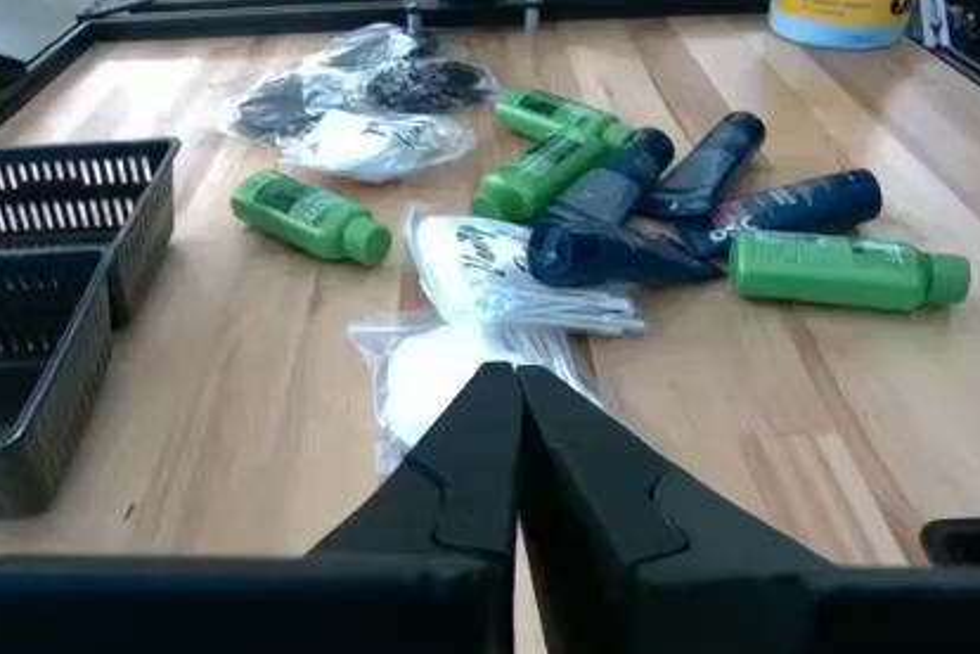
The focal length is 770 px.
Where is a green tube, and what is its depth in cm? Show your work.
Location: (318, 221)
Opposite edges: (298, 247), (325, 189)
Size in pixels = √((325 − 298)² + (247 − 189)²) = 64 px
Physical size ≈ 3.6 cm
Depth = focal length × physical size ÷ size in pixels = 770 × 3.6 ÷ 64 = 43.3 cm
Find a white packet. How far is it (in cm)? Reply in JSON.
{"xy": [375, 150], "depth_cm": 48.3}
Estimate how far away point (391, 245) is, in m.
0.427
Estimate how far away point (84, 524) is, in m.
0.283
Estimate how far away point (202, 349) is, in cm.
36.2
